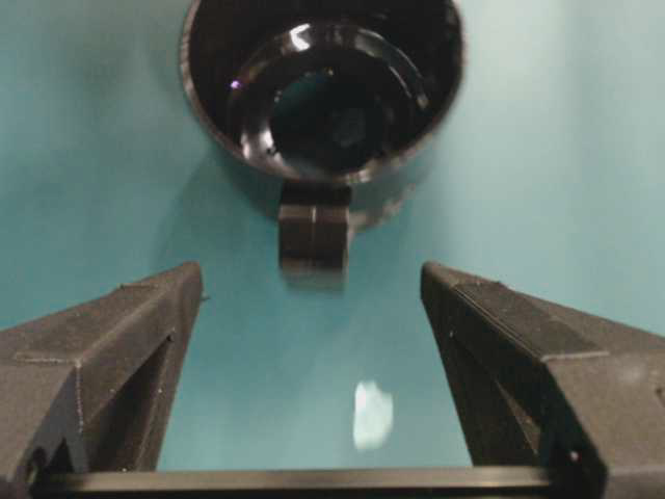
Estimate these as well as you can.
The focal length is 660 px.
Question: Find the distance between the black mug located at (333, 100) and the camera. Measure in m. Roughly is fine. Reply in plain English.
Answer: The image puts the black mug located at (333, 100) at a depth of 0.23m.

